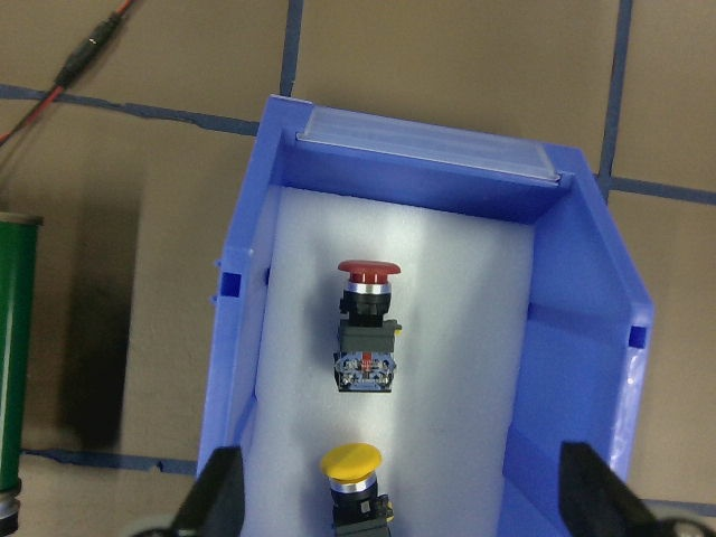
**Give me the depth of pixel 167,426.**
36.0 centimetres

**By what amount is pixel 271,484 deeper than pixel 24,231?**
5.2 centimetres

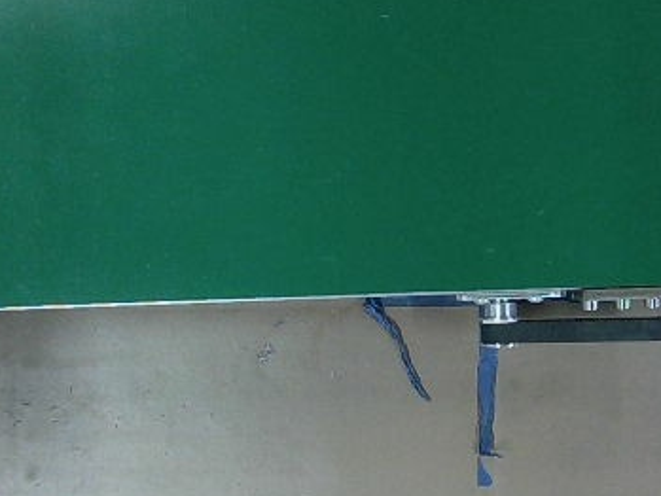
**Give me the depth of pixel 163,375.**
47.1 centimetres

**By what amount is pixel 417,313 deeper than pixel 419,48?**
6.3 centimetres

